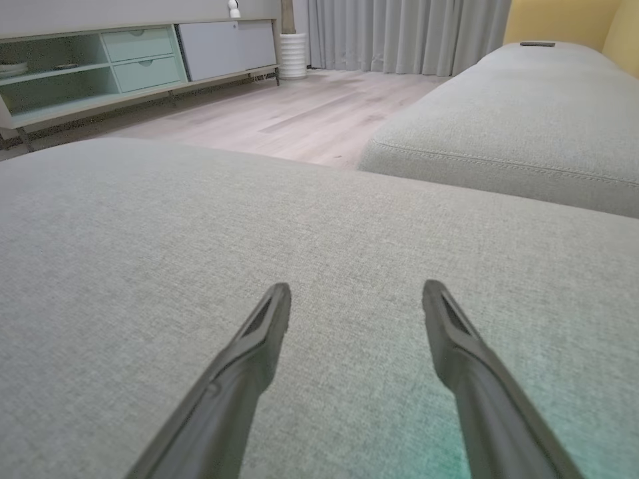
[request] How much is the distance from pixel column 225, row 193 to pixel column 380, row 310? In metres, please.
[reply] 0.17 m
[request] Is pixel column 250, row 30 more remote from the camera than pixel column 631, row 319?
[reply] Yes
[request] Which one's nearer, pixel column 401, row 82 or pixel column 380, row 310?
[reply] Pixel column 380, row 310
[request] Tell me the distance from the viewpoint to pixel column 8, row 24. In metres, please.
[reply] 1.74 m
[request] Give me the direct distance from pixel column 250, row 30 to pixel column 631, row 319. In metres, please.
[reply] 3.05 m
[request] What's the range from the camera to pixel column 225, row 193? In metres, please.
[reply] 0.26 m
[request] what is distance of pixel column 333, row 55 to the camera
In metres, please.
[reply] 3.80 m
